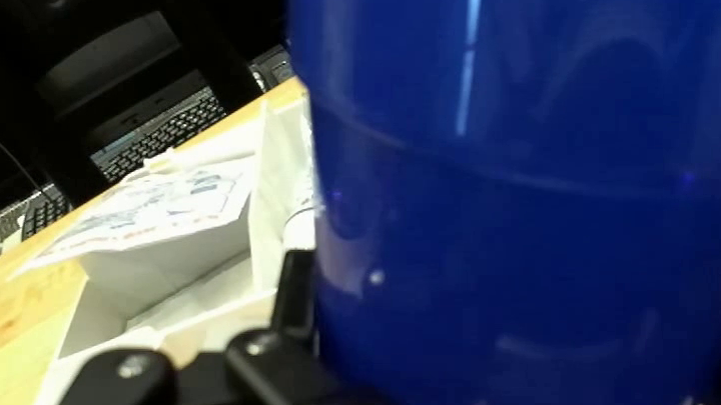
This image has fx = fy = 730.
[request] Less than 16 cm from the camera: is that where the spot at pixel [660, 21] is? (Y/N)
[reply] Y.
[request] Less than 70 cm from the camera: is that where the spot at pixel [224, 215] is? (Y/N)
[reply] Y.
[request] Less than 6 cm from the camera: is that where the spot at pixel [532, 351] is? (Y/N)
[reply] N.
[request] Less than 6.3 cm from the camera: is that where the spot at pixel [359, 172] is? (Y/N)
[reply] N.
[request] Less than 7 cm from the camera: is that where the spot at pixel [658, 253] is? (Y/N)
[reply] N.
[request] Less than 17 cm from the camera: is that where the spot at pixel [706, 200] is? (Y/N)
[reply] Y.
